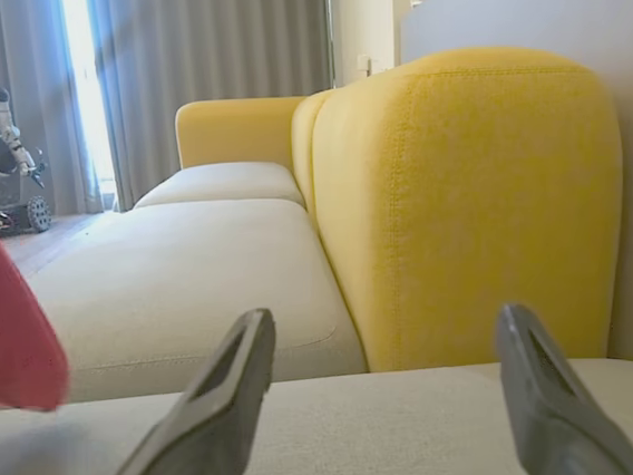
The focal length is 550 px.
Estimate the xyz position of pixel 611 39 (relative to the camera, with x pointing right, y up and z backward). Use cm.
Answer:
(37.3, 25.2, -67.5)

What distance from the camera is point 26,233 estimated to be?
129.27 inches

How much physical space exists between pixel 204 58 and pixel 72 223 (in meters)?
1.324

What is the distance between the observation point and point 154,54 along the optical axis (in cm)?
369.1

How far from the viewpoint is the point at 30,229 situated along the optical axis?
3297 mm

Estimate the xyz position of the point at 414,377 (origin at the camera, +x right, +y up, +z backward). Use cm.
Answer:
(9.2, -13.3, -50.5)

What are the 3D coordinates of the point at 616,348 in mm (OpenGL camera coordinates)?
(392, -144, -669)

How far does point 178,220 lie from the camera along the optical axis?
1.385 metres

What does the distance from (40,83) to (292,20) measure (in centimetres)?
161.7

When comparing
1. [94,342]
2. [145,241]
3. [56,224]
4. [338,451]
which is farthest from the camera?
[56,224]

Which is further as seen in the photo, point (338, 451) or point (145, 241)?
point (145, 241)

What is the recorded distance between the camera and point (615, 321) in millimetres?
668

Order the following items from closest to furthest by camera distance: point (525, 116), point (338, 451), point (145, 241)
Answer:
point (338, 451)
point (525, 116)
point (145, 241)

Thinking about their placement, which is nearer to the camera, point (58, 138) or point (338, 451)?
point (338, 451)

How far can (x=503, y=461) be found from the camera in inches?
13.78

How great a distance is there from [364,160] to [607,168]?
0.934ft

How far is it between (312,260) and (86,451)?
67.1 cm

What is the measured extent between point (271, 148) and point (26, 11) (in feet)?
6.151

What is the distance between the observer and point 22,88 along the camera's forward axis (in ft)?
11.999

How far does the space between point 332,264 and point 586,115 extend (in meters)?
0.610

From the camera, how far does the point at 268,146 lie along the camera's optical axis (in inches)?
116.20

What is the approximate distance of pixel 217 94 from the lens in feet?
12.342

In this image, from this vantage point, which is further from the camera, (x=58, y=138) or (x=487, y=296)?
(x=58, y=138)
